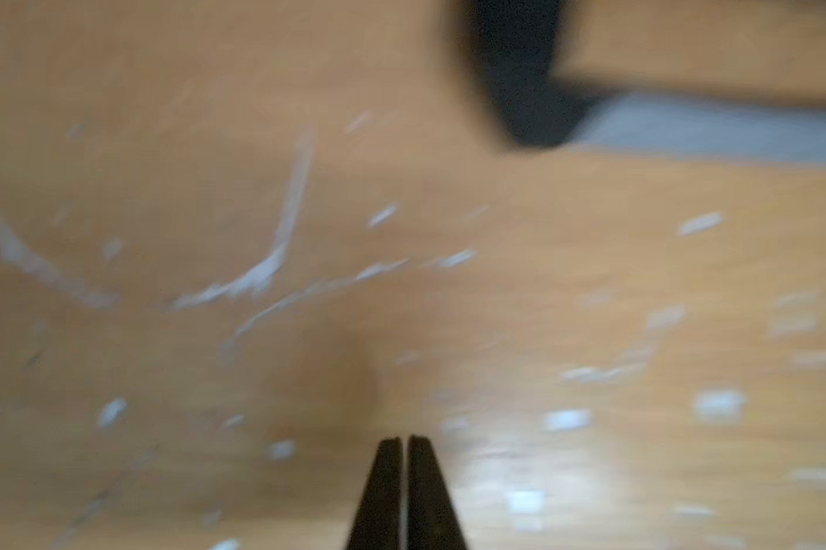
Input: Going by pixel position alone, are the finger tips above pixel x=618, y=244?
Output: No.
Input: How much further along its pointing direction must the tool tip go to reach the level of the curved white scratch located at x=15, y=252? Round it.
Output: 3 centimetres.
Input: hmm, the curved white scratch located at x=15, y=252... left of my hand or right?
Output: I'm going with left.
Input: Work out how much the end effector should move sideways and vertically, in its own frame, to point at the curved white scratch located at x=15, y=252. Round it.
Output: Shift 10 centimetres to the left and 4 centimetres up.
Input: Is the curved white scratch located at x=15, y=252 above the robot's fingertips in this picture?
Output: Yes.
